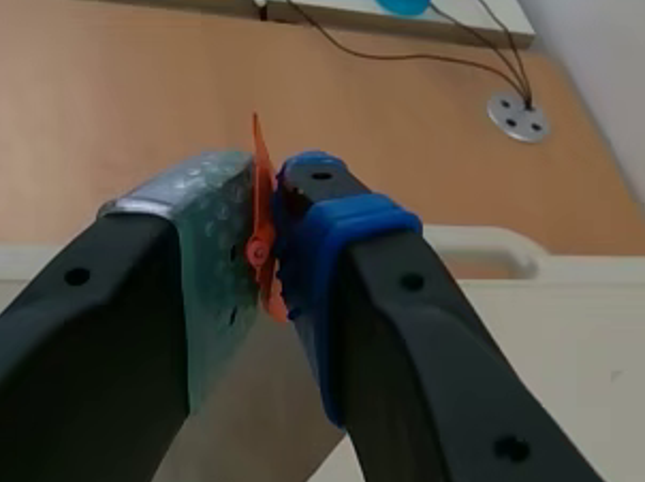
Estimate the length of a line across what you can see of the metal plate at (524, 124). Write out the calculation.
Real size ≈ 7.2 cm
Edge pixels: (490, 101), (548, 136)
Apparent size = sqrt((548 - 490)^2 + (136 - 101)^2) = 68 px
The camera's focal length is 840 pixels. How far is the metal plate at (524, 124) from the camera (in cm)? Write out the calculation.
Depth = focal length * real size / apparent size = 840 * 7.2 / 68 = 88.9 cm
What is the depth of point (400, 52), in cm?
91.2
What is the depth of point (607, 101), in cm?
92.6
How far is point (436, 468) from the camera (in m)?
0.07
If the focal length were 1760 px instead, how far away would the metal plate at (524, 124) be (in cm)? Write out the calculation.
Depth = focal length * real size / apparent size = 1760 * 7.2 / 68 = 186.4 cm
